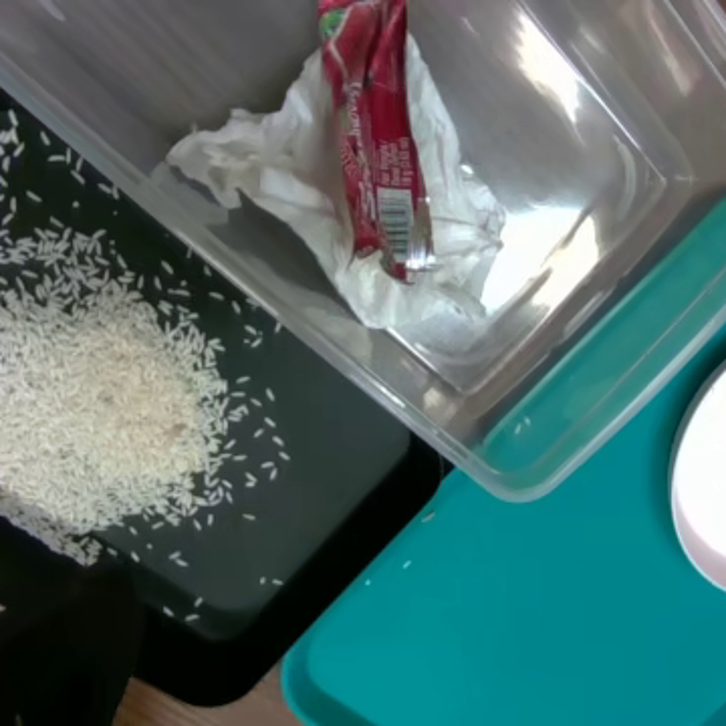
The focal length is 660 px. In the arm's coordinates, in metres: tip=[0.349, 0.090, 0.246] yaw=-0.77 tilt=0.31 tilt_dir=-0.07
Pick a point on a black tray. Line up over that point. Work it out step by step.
Black tray: pixel (208, 656)
Going straight down, the gripper lands at: (343, 315)
Gap right in the picture ~ -0.080 m
Gap up in the picture ~ -0.192 m
Picture right, in the arm's axes = (cos(yaw), sin(yaw)) = (cos(-0.77), sin(-0.77)) = (0.718, -0.696)
Picture up, in the arm's axes = (-sin(yaw), cos(yaw)) = (0.696, 0.718)
Move = gap right * picture right + gap up * picture up = -0.080 * (0.718, -0.696) + (-0.192) * (0.696, 0.718) = (-0.191, -0.082) m
Target = tip + move = (0.349, 0.090) + (-0.191, -0.082) = (0.158, 0.008) m
Distance to move = sqrt((-0.191)**2 + (-0.082)**2) = 0.208 m
Lined up already (within 0.02 m)? 0.208 >= 0.02, so no
